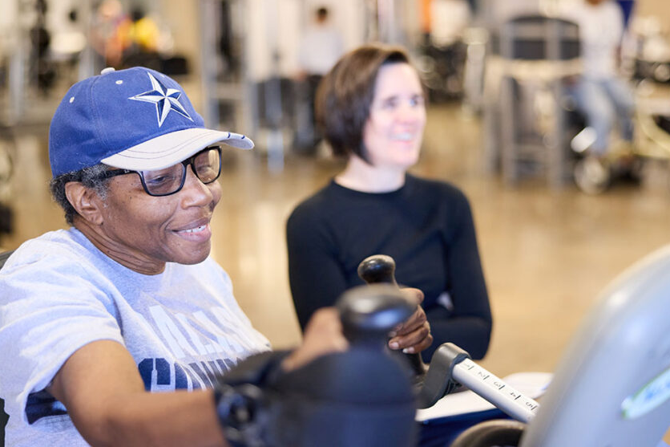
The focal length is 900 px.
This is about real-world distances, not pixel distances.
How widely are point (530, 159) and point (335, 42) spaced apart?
9.03ft

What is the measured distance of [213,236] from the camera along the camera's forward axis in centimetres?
594

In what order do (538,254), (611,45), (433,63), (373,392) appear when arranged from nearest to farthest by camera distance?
(373,392) < (538,254) < (611,45) < (433,63)

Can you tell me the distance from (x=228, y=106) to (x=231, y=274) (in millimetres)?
5125

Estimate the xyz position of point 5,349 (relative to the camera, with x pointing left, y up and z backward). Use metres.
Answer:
(0.41, -0.16, -1.13)

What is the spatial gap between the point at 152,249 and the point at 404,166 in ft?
3.29

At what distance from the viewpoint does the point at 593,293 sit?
14.8ft

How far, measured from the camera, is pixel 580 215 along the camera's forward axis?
641 cm

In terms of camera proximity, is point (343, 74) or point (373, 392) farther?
point (343, 74)

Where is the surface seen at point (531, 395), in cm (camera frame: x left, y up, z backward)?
(-33, -29, -152)

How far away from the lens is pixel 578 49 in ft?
23.8

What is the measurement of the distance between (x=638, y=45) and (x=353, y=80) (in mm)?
7415

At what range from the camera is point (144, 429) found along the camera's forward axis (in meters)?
0.89

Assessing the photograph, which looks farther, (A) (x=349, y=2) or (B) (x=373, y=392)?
(A) (x=349, y=2)

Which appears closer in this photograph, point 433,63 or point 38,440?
point 38,440

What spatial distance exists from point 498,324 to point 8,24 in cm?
1649

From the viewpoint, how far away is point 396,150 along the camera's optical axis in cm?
220

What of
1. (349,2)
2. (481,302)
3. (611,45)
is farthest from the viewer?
(349,2)

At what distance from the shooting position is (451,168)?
27.8 ft

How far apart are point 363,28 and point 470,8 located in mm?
14452

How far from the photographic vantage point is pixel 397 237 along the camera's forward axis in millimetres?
2166

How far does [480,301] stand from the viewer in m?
2.13

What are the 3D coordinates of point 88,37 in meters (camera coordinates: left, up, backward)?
(2.64, 1.99, -9.71)
